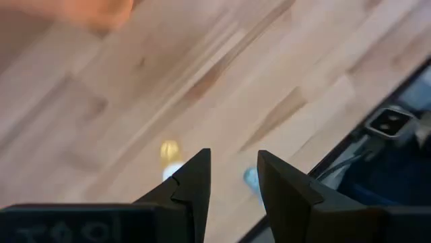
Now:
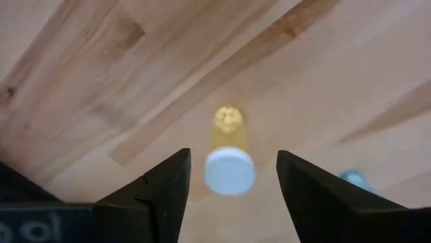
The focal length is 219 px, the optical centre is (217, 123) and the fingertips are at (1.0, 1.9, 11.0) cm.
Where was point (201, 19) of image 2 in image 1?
[145, 93]
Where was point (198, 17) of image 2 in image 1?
[144, 92]
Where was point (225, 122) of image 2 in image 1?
[168, 151]
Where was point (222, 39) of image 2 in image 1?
[160, 102]
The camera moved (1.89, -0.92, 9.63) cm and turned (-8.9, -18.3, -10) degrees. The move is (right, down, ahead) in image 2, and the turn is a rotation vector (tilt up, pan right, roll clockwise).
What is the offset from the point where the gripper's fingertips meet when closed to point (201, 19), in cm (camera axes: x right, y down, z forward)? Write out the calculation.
Match in image 1: (145, 93)
Lens distortion: small
Corrected for the turn = (145, 93) rotated by (8.9, 18.3, 10) degrees = (225, 53)
Parallax in y = 53 - 19 = 34 px
Pixels from centre = 53 - 123 = -70 px
Depth = (focal length × move down - pixels from centre × move ahead) / parallax = (219 × (-0.92) - (-70) × 9.63) / 34 = (-201.48 - (-674.1)) / 34 = 472.62 / 34 = 13.9 cm
Right of the camera = (x - centre x) × depth / focal length = (201 - 217) × 13.9 / 219 = -1.0 cm
Down from the camera = (y - centre y) × depth / focal length = (19 - 123) × 13.9 / 219 = -6.6 cm
Offset = (right, down, depth) - fingertips = (-1.0, -6.6, 13.9) - (1.0, 1.9, 11.0) = (-2.0, -8.5, 2.9) cm
Between the fingers? no
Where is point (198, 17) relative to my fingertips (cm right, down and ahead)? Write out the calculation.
Match in image 1: (144, 92)
Lens distortion: small
Corrected for the turn = (144, 92) rotated by (8.9, 18.3, 10) degrees = (224, 52)
Parallax in y = 52 - 17 = 35 px
Pixels from centre = 52 - 123 = -71 px
Depth = (focal length × move down - pixels from centre × move ahead) / parallax = (219 × (-0.92) - (-71) × 9.63) / 35 = (-201.48 - (-683.73)) / 35 = 482.25 / 35 = 13.8 cm
Right of the camera = (x - centre x) × depth / focal length = (198 - 217) × 13.8 / 219 = -1.2 cm
Down from the camera = (y - centre y) × depth / focal length = (17 - 123) × 13.8 / 219 = -6.7 cm
Offset = (right, down, depth) - fingertips = (-1.2, -6.7, 13.8) - (1.0, 1.9, 11.0) = (-2.2, -8.6, 2.8) cm
Between the fingers? no
